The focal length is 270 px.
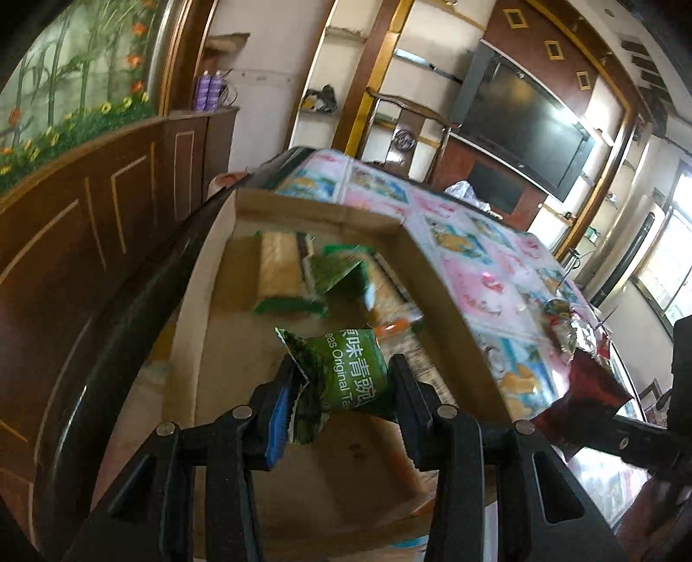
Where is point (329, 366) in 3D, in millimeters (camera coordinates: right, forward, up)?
(-6, 98, -29)

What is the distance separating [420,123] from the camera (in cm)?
98.7

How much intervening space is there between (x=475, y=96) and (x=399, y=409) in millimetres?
1723

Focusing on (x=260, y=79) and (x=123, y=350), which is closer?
(x=123, y=350)

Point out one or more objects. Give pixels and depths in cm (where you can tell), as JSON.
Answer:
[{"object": "green snack packet", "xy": [346, 371], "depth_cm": 9.8}, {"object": "open cardboard box", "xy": [432, 276], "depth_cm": 25.4}, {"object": "wooden cabinet", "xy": [108, 207]}]

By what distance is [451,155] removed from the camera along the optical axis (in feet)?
4.835

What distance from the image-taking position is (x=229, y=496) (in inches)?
1.71

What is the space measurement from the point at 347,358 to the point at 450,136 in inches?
69.65

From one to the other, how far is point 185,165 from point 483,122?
1.697m

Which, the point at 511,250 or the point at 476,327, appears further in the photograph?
the point at 511,250

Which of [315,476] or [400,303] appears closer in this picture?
[315,476]

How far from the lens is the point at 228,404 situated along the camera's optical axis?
13.7 cm

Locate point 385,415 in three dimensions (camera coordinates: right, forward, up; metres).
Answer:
(0.017, 0.102, -0.052)

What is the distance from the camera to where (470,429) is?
66 mm

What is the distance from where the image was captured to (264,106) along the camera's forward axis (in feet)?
4.172

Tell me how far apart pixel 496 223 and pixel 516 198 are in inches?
56.12

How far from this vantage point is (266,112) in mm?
1297

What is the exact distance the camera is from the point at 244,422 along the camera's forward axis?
72mm
